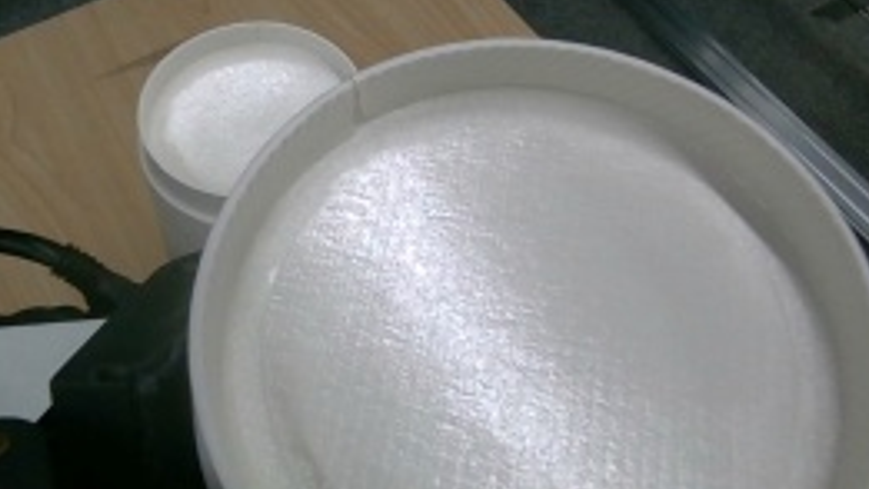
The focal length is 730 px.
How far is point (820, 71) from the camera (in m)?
1.41
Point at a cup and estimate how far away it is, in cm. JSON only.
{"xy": [234, 81], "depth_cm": 20.6}
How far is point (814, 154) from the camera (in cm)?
131.4
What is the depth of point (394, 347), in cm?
8.0
